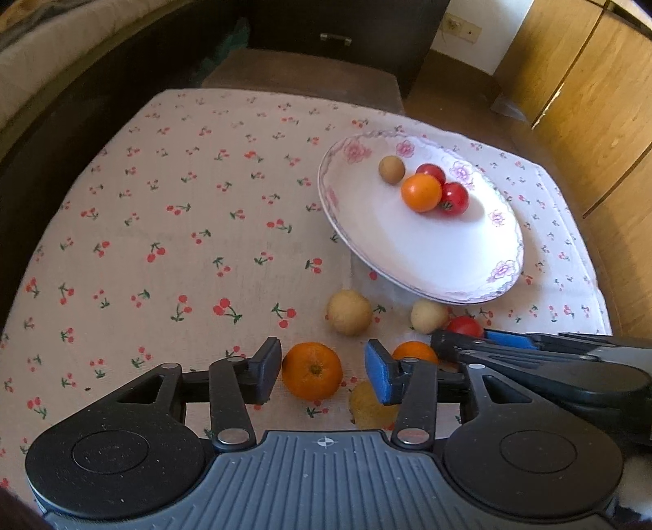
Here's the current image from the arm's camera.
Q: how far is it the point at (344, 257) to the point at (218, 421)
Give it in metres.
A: 0.172
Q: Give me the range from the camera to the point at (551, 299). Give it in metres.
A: 0.247
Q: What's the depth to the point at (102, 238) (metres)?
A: 0.186
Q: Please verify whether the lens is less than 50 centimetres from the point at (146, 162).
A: Yes
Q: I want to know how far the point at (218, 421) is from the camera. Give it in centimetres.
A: 6.6
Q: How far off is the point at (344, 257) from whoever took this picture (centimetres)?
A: 22.5
